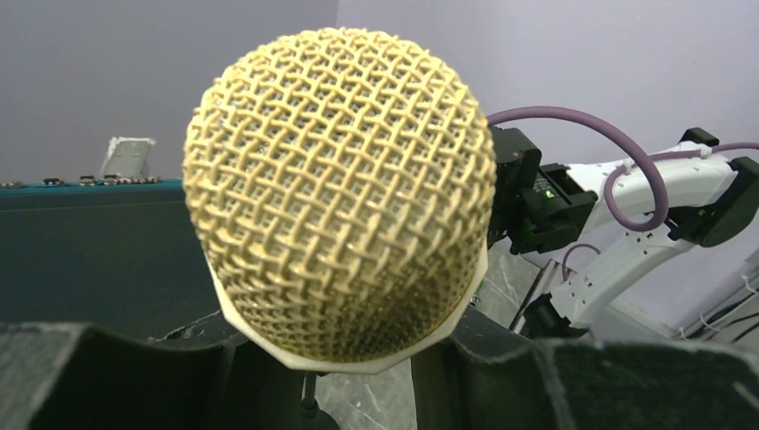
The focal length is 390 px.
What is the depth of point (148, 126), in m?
0.705
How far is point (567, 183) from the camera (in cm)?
38.5
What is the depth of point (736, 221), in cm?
44.0
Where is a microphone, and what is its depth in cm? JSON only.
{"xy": [338, 165], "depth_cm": 6.0}
